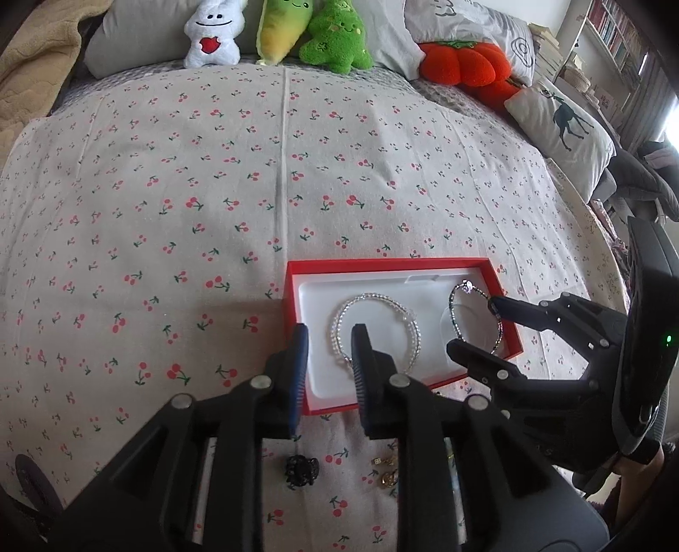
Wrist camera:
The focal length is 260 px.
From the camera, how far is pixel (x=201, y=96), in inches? Roughly 10.4 in.
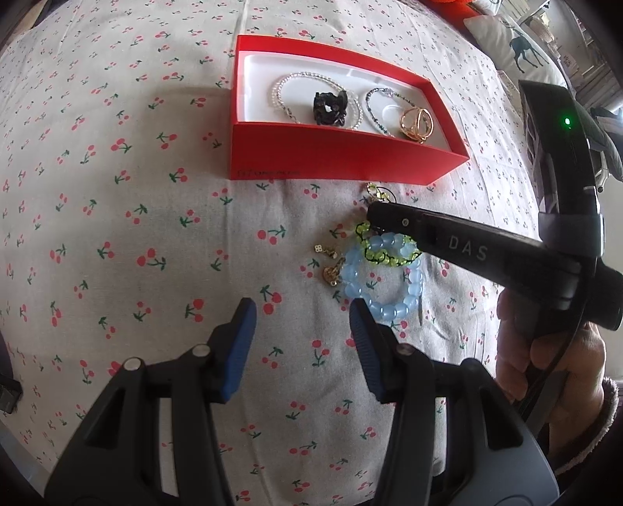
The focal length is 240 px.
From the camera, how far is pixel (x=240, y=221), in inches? Roughly 5.7 in.
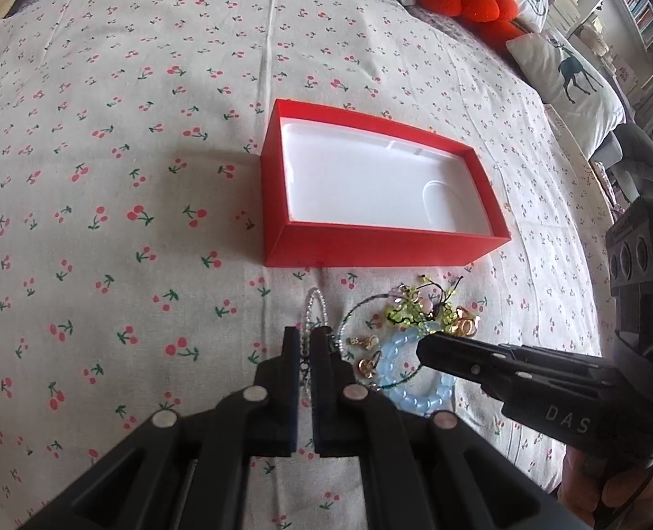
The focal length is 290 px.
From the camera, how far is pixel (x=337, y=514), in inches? Roughly 5.2 in.
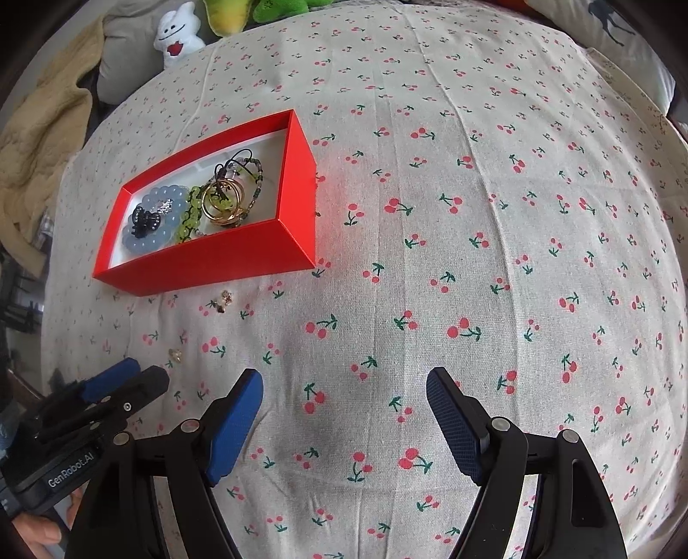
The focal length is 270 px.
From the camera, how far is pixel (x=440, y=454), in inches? Roughly 4.3 in.
